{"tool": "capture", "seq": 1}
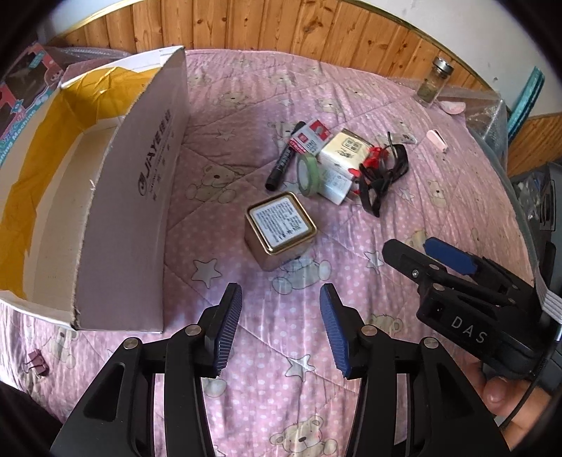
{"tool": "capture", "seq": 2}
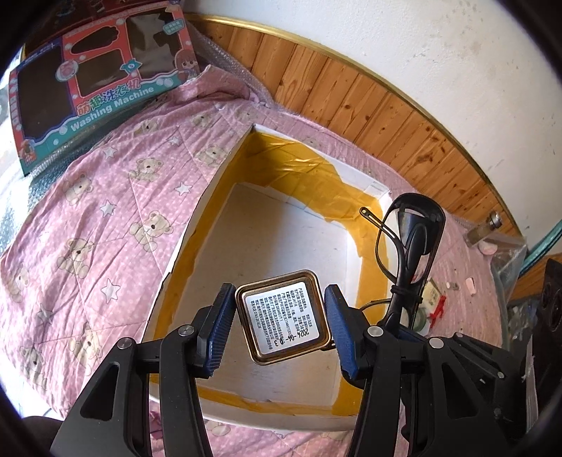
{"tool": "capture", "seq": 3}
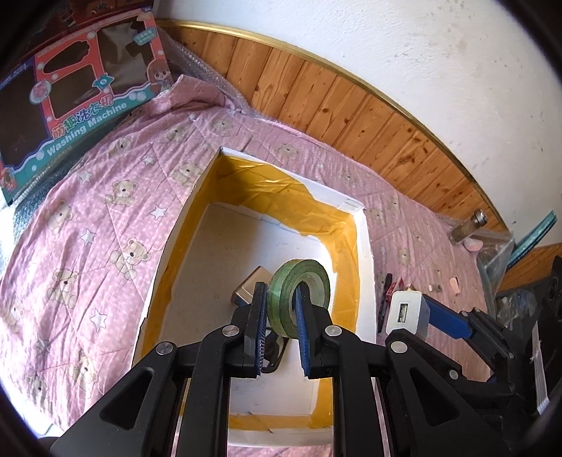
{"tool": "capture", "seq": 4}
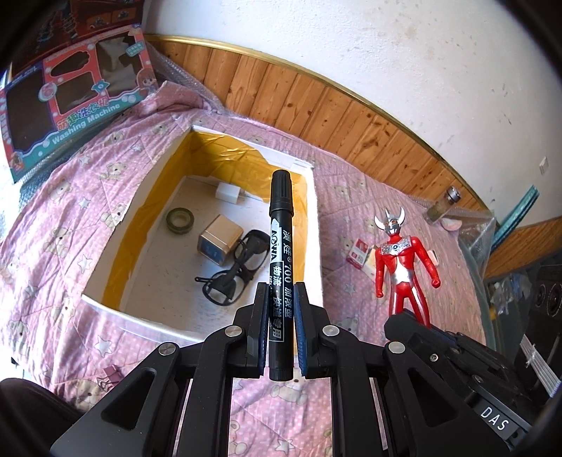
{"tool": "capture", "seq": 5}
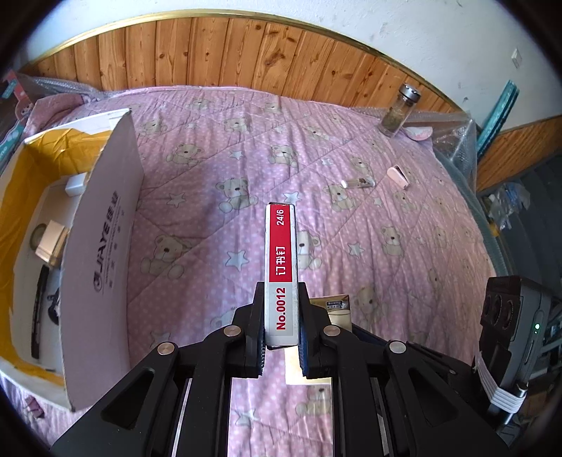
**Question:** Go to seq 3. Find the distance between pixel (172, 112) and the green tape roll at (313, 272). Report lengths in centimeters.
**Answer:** 51.2 cm

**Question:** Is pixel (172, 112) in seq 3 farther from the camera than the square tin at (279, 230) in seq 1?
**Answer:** yes

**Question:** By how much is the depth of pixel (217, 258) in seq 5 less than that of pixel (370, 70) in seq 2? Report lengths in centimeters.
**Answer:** 15.8 cm

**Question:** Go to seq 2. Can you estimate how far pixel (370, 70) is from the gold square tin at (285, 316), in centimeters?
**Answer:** 60.6 cm

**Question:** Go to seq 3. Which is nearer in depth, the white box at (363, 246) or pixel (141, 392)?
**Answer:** pixel (141, 392)

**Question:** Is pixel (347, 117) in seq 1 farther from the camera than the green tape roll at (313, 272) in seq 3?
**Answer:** yes

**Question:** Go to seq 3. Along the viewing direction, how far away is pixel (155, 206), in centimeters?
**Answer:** 30.9 cm

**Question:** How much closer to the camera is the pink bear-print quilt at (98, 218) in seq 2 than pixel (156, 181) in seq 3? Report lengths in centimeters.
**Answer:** 9.6 cm

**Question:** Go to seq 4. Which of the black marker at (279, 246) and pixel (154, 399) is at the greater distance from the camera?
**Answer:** the black marker at (279, 246)

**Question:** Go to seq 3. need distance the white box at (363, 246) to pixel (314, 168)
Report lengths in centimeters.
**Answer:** 29.9 cm

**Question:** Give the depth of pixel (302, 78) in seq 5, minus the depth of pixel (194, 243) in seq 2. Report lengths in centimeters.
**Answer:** 28.2 cm

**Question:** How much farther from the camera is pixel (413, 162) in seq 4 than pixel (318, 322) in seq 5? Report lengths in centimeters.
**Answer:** 57.6 cm

